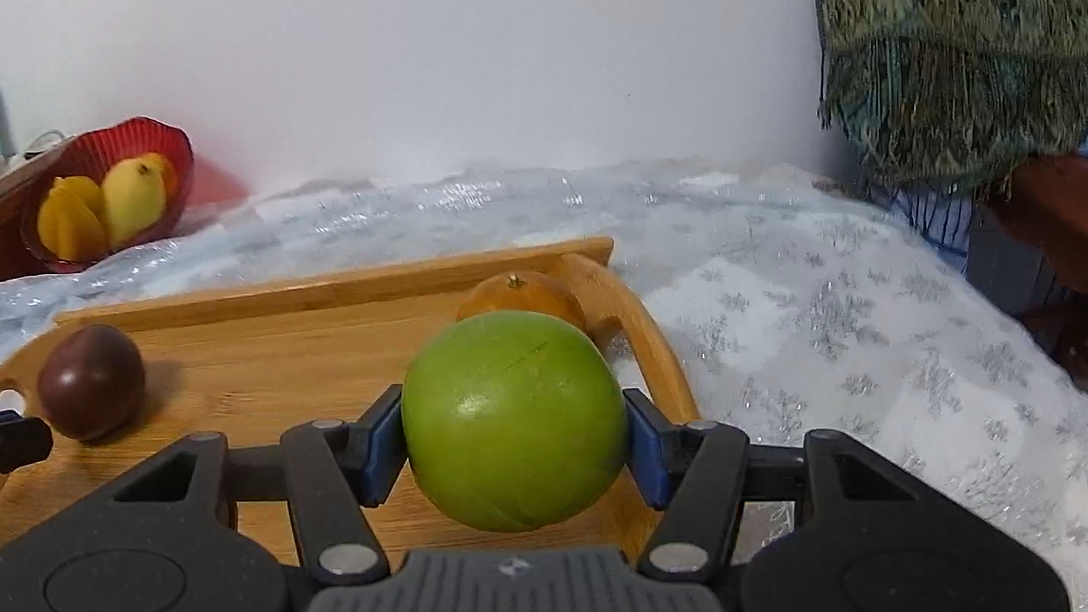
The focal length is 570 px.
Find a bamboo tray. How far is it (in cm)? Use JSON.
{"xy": [246, 364], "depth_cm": 27.1}
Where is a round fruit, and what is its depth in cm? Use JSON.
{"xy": [90, 380], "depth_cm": 20.8}
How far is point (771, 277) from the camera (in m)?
0.317
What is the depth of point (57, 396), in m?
0.201
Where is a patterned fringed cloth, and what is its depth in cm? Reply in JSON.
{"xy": [967, 82], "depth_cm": 41.9}
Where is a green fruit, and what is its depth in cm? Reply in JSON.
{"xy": [512, 405], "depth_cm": 10.8}
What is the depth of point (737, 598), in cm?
5.0
